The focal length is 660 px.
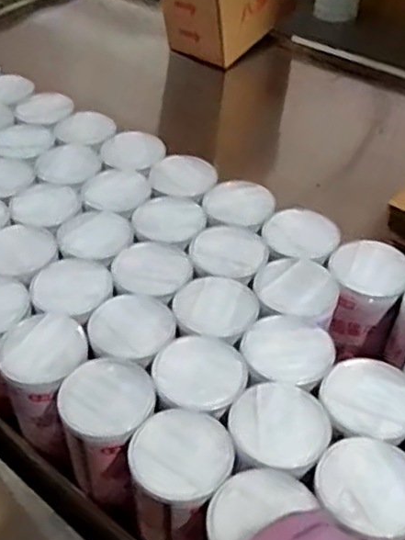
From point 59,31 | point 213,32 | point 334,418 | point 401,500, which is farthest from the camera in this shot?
point 59,31

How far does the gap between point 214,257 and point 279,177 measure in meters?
0.783

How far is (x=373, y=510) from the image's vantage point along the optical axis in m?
0.383

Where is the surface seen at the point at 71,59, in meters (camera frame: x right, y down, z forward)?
(-0.252, -0.404, 1.263)

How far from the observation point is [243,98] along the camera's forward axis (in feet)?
3.712

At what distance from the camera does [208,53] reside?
1.046 meters

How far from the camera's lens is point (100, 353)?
466mm

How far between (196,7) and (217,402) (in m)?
0.755

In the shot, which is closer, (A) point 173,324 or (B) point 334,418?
(B) point 334,418

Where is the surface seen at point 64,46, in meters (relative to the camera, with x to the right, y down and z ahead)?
(-0.260, -0.421, 1.240)

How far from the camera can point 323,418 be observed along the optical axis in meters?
0.431

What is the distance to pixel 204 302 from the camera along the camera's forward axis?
50.3cm

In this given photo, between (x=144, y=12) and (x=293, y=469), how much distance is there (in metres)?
1.143

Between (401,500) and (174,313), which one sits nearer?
(401,500)

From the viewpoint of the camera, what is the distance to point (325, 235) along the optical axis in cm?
56.3

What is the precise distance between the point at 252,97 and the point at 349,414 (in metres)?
0.816

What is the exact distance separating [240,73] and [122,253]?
25.32 inches

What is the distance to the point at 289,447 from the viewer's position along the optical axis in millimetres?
414

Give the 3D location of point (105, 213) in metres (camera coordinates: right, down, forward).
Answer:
(-0.086, -0.050, 0.578)

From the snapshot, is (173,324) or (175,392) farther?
(173,324)

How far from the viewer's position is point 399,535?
1.244 ft

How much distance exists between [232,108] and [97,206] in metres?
0.589

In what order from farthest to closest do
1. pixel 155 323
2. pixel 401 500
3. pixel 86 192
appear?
pixel 86 192 > pixel 155 323 > pixel 401 500
